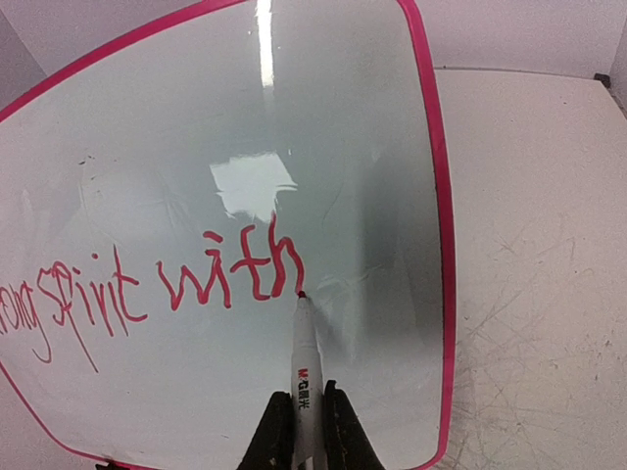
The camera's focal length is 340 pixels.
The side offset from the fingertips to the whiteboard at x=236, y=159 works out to 3.0 cm left.
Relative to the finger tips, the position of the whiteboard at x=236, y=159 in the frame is higher.
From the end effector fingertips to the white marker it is 3.3 cm.
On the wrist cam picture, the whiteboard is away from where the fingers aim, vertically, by 5.7 cm up.
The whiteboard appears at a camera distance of 12.9 cm.
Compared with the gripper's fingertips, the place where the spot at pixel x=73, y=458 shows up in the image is lower.
